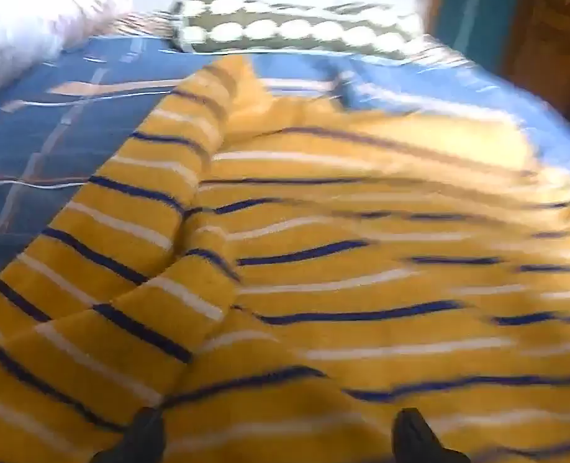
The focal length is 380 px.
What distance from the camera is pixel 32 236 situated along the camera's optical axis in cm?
18.2

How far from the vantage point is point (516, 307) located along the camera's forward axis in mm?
193

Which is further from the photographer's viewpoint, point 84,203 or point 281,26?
point 281,26

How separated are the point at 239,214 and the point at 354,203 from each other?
0.074 m

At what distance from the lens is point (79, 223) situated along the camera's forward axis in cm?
18.8

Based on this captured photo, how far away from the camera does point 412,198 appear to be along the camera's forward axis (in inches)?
10.13

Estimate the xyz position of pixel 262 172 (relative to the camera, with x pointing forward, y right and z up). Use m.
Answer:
(0.251, -0.014, 0.039)

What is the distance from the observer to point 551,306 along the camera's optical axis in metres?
0.201

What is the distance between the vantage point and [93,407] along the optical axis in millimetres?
119

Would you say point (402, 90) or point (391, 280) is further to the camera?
point (402, 90)

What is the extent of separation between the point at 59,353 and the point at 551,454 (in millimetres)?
225

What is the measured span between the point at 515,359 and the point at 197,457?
0.527ft

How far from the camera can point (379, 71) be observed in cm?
56.0

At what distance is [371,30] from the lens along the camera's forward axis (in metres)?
0.579

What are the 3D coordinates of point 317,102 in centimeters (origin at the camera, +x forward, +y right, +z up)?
(36.6, 3.2, 12.9)

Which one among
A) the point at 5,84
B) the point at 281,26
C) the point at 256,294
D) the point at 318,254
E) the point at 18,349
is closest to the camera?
the point at 18,349

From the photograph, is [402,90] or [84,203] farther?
[402,90]

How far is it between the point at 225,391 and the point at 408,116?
1.074 feet

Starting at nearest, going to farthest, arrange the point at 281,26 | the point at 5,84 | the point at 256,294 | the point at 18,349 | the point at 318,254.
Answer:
the point at 18,349 → the point at 256,294 → the point at 318,254 → the point at 5,84 → the point at 281,26

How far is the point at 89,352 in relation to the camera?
5.20 inches

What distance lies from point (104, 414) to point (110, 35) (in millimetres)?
693

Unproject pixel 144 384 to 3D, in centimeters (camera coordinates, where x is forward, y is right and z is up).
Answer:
(12.9, -5.4, -5.6)

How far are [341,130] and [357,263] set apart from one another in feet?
0.529
